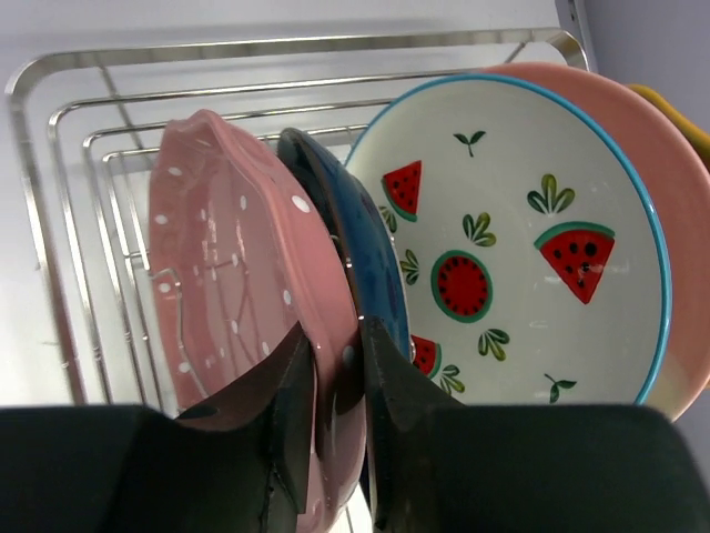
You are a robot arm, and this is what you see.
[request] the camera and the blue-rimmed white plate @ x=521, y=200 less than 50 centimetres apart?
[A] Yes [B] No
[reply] A
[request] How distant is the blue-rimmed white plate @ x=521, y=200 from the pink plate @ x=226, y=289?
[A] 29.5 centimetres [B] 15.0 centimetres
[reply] B
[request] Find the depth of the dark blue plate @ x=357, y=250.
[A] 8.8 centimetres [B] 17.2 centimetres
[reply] B
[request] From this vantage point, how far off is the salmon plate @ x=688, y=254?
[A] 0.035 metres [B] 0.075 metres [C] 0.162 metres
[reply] C
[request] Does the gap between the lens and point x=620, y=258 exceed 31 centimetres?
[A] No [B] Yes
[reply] A
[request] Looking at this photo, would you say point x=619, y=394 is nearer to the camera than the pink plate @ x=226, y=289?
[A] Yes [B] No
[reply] A
